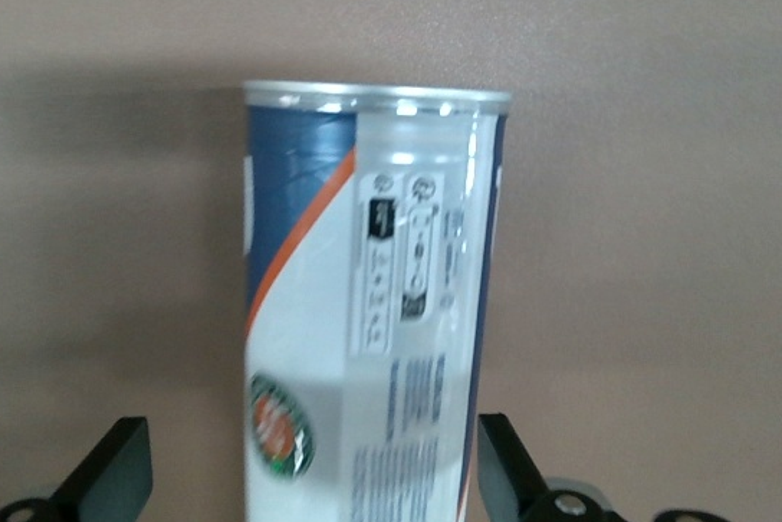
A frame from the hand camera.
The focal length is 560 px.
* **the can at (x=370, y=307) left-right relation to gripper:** right
